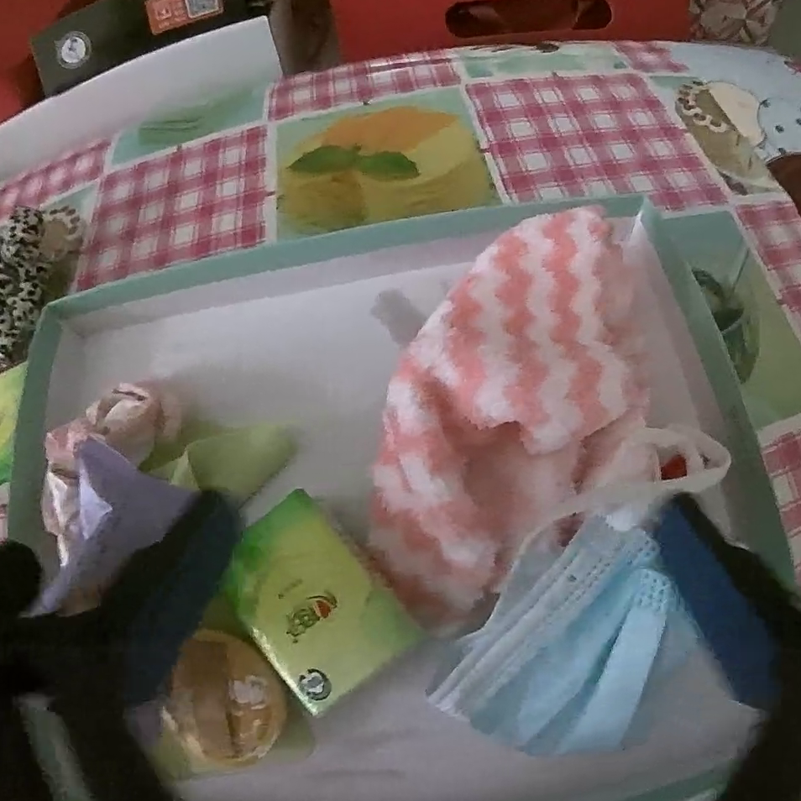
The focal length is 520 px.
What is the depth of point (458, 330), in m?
0.151
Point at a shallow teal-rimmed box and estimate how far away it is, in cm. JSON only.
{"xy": [348, 249], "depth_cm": 21.2}
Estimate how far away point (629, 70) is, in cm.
30.1
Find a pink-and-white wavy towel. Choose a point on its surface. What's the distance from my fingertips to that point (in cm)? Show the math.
Where the fingertips would meet: at (444, 485), depth ≈ 12.9 cm
Pink-and-white wavy towel: at (516, 374), depth ≈ 14.3 cm
Forward = object depth - fingertip depth = 14.3 - 12.9 = 1.4 cm
Right of the fingertips ≈ 2.0 cm
Down from the fingertips ≈ -2.8 cm
Distance = √(forward² + right² + down²) = √(1.4² + 2.0² + (-2.8)²) = 3.7 cm
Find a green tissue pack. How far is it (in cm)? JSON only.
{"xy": [323, 600], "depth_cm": 14.1}
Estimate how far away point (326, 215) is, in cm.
25.0
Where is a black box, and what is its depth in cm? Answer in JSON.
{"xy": [147, 21], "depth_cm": 28.5}
